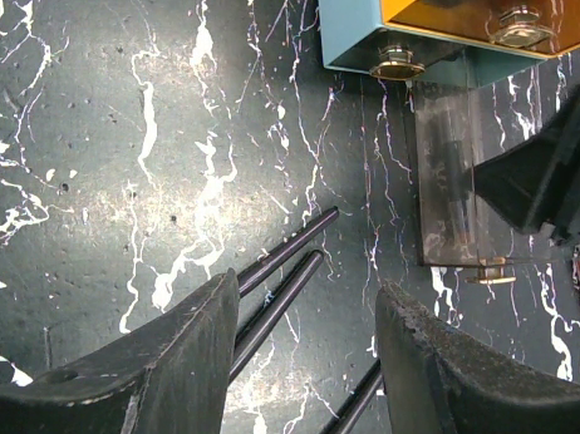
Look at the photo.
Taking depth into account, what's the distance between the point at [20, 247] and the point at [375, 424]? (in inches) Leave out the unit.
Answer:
10.4
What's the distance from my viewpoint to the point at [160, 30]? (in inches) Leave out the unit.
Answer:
12.5
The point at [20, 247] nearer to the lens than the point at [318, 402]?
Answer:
Yes
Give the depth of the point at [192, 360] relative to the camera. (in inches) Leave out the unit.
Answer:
3.8
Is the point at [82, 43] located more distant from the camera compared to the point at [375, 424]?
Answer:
No
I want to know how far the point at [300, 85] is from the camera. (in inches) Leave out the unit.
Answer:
14.1
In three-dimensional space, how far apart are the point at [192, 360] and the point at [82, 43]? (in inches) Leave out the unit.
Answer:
10.2
